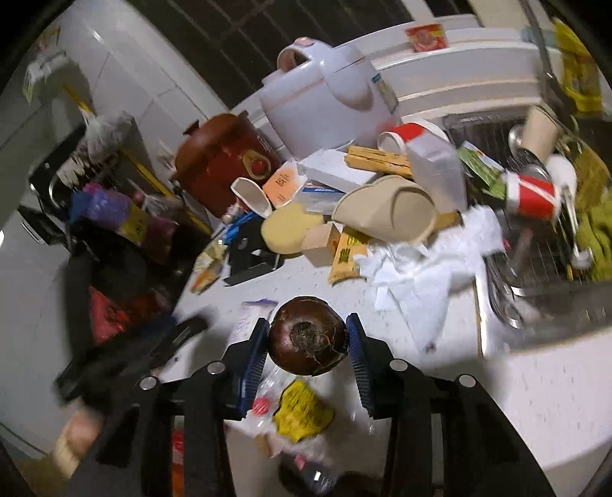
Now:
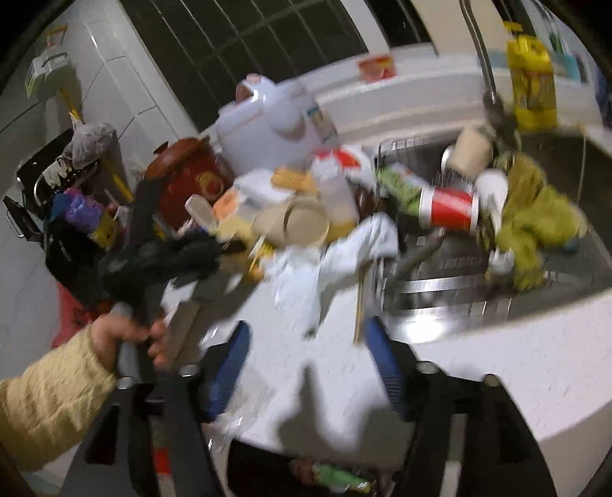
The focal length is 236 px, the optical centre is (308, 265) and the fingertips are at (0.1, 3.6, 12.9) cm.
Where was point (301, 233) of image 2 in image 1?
[410, 225]
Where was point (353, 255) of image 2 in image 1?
[470, 252]
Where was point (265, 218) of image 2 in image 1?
[353, 204]
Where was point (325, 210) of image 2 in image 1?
[430, 197]
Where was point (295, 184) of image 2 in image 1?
[374, 162]
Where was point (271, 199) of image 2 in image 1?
[350, 181]
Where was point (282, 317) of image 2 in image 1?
[390, 326]
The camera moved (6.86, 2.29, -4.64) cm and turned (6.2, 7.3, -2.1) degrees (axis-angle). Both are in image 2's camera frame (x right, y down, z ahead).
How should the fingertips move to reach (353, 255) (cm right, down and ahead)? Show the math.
Same point in image 1: (470, 252)
Lens distortion: too large to triangulate
Depth by eye ≈ 20.4 cm
Right of the camera = (x − centre x) × depth / focal length = (353 − 308) × 20.4 / 236 = 3.9 cm
Down from the camera = (y − centre y) × depth / focal length = (255 − 265) × 20.4 / 236 = -0.9 cm
Offset = (right, down, depth) − fingertips = (3.9, -0.9, 20.4) − (0.1, 3.6, 12.9) = (3.8, -4.5, 7.5) cm
Is that point where the fingertips would close? no
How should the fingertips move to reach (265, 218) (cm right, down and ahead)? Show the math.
Same point in image 1: (353, 204)
Lens distortion: small
With the camera's turn undone = (353, 204) rotated by (-6.2, -7.3, 2.1) degrees = (323, 232)
Disparity in x = 323 − 265 = 58 px
Pixels from centre = 323 − 308 = 15 px
Depth = (focal length × move right − pixels from centre × move ahead) / disparity = (236 × 6.86 − 15 × (-4.64)) / 58 = (1618.96 − (-69.6)) / 58 = 1688.56 / 58 = 29.1 cm
Right of the camera ≈ -5.4 cm
Down from the camera ≈ -6.0 cm
Offset = (right, down, depth) − fingertips = (-5.4, -6.0, 29.1) − (0.1, 3.6, 12.9) = (-5.5, -9.6, 16.2) cm
Is that point where the fingertips would close? no
